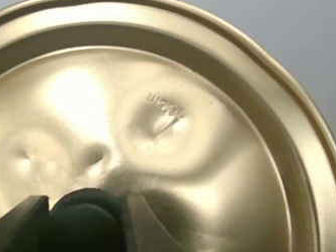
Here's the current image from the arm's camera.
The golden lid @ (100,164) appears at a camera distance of 6 in.
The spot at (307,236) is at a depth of 5 in.
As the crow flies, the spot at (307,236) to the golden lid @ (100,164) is 3 in.
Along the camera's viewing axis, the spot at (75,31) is 5 in out.
